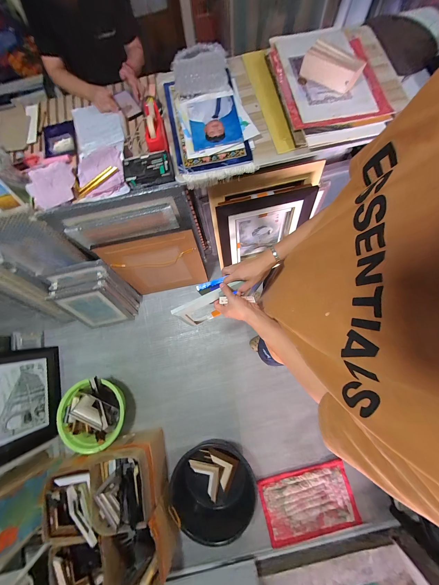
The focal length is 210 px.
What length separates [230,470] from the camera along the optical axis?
1205 millimetres

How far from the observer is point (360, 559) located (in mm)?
1087

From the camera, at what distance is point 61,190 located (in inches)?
33.59

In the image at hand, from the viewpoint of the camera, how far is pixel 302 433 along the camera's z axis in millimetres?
1274

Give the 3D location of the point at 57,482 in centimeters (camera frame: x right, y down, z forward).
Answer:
(-82.1, 96.3, 104.3)

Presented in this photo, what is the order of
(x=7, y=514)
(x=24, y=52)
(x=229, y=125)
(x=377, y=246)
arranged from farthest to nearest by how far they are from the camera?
(x=24, y=52) > (x=7, y=514) > (x=229, y=125) > (x=377, y=246)

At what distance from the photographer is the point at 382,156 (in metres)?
0.25

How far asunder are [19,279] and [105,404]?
83.9 cm

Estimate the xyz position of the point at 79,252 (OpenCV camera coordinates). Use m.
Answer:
(-0.713, -0.205, 1.047)

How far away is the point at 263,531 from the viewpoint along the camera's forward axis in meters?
1.17

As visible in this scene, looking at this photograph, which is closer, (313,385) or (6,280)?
(313,385)

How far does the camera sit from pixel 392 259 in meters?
0.22

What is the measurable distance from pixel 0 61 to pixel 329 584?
3.53 metres

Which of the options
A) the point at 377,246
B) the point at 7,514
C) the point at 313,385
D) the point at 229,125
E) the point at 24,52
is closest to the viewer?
the point at 377,246

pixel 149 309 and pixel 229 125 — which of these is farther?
pixel 149 309

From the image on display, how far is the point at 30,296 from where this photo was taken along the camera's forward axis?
118.6 cm

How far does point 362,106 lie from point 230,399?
5.269 ft

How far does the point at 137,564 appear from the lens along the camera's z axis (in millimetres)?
1003

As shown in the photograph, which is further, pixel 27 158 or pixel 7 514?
pixel 7 514

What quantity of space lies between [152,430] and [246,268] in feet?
4.23

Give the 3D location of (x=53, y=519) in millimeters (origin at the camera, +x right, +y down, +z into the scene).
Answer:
(-821, 1120, 1019)

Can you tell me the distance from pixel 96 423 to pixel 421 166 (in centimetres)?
157.3

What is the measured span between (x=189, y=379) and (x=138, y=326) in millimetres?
514
